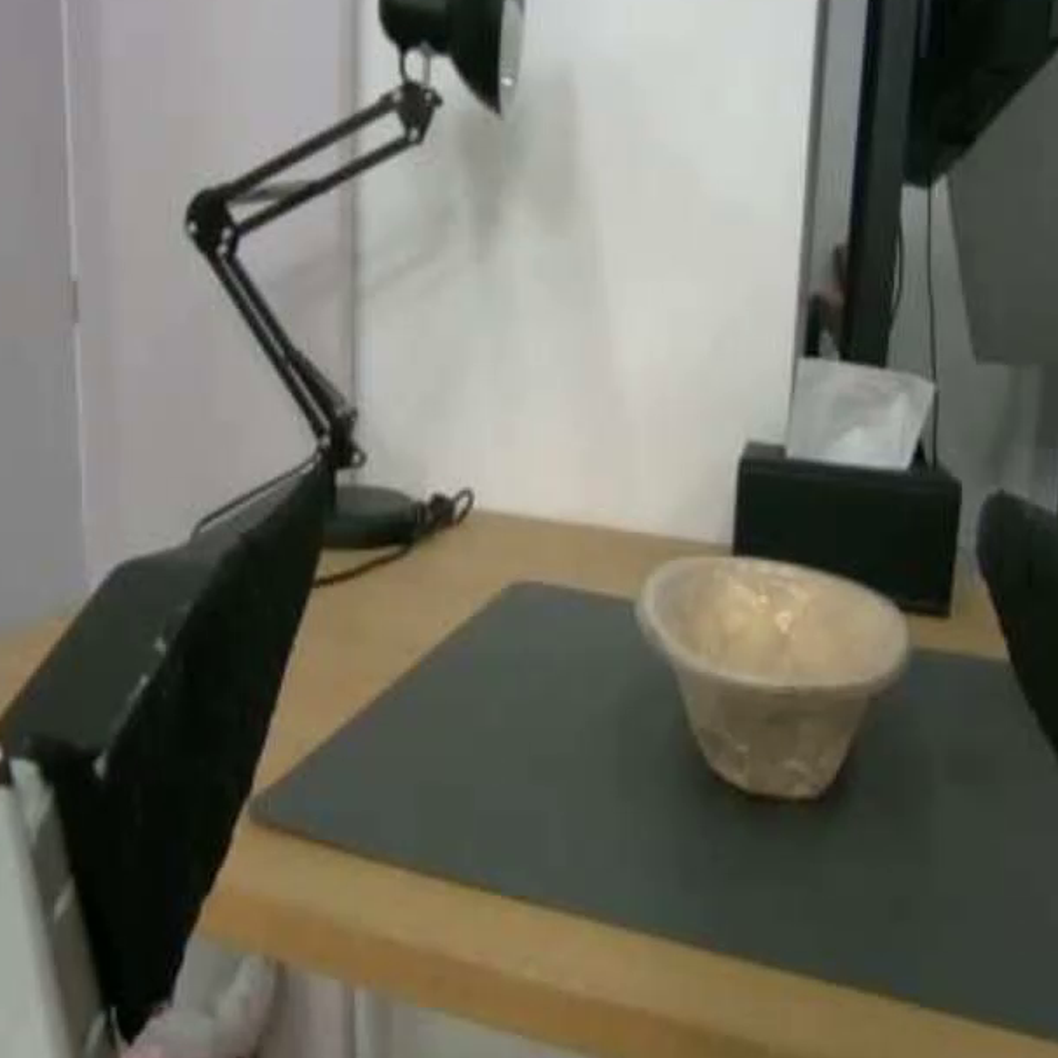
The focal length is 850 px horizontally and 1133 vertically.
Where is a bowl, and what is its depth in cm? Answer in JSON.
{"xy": [779, 652], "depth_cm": 55.0}
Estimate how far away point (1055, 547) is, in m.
0.111
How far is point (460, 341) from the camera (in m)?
1.043
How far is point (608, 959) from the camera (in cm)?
35.2
